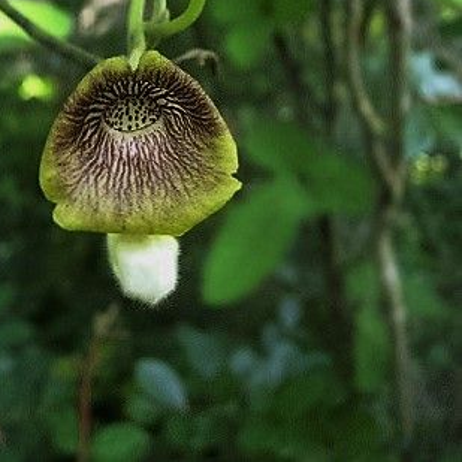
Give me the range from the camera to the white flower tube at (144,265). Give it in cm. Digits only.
29.6

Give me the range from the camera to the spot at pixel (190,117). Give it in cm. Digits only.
29.3

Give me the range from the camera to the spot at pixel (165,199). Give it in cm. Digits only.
28.8

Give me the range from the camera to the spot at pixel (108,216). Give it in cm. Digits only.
28.9

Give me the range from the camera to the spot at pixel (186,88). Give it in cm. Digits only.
29.2

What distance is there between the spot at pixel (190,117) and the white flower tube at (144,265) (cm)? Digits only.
2.4

